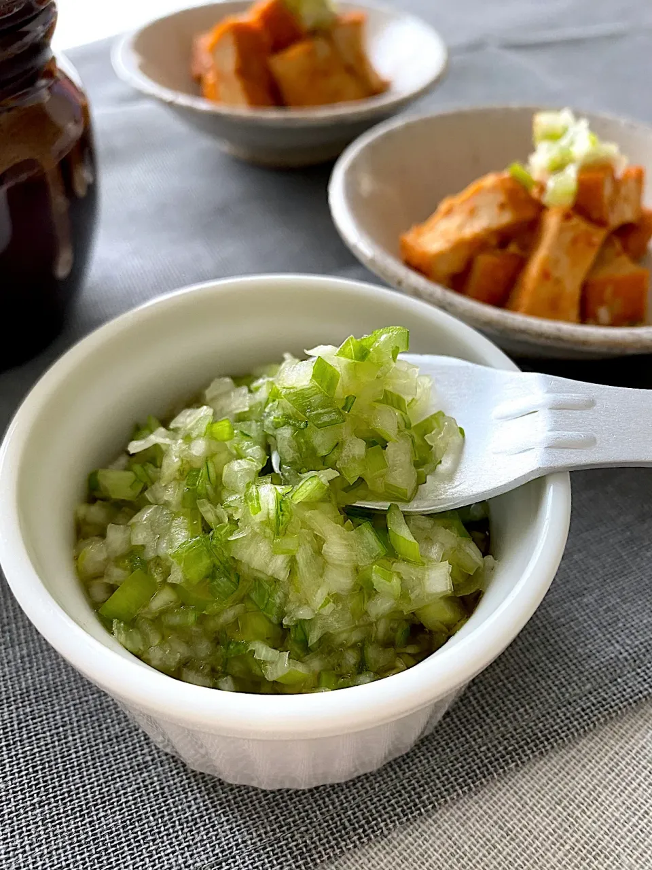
What depth does the camera see the cubed tofu piece at 468,226 at?
a) 123.0cm b) 57.8cm c) 261.6cm d) 27.2cm
d
